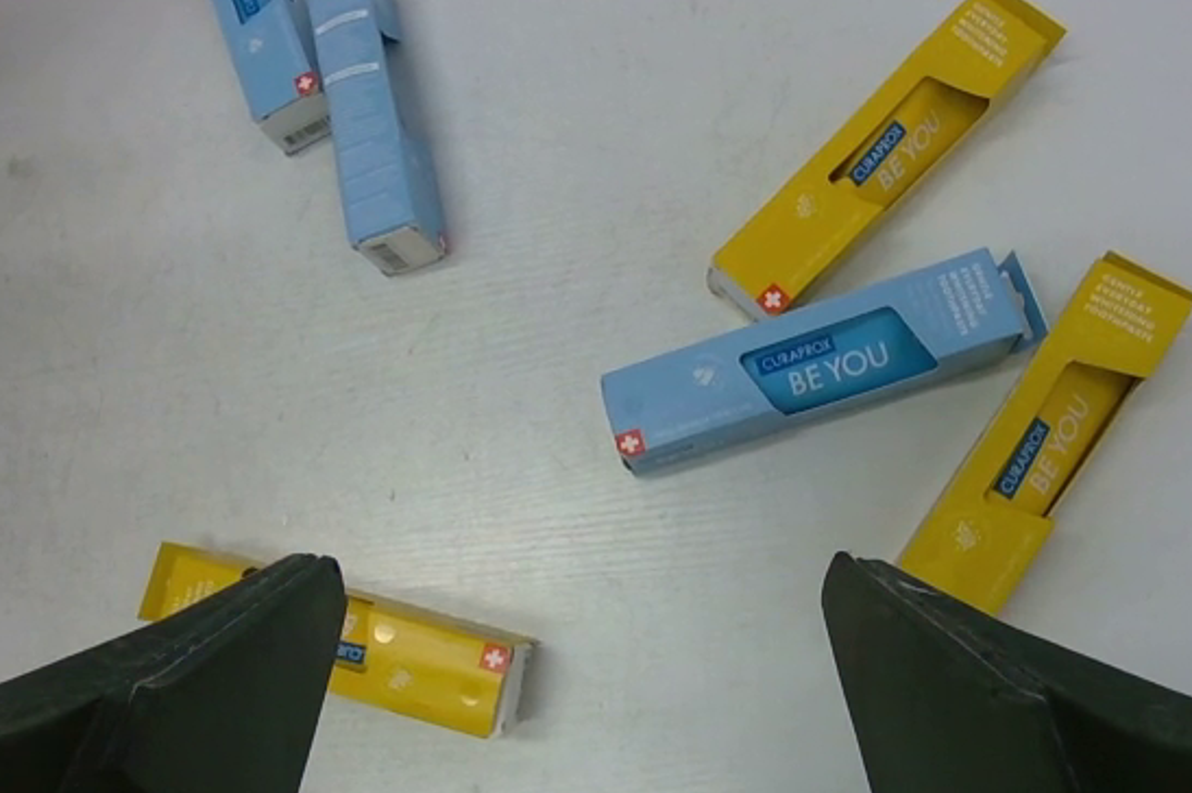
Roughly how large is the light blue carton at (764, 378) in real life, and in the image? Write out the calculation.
Real size ~ 17.0 cm
Edge pixels: (612, 429), (1032, 291)
Size in the image = sqrt((1032 - 612)**2 + (429 - 291)**2) = 442 px
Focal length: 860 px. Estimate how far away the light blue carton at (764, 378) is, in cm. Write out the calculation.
Distance from the camera = focal length * real size / size in the image = 860 * 17.0 / 442 = 33.1 cm
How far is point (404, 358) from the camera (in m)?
0.40
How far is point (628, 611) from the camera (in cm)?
35.6
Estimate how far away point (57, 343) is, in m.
0.45
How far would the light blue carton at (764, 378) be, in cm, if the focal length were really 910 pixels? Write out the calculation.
Distance from the camera = focal length * real size / size in the image = 910 * 17.0 / 442 = 35.0 cm
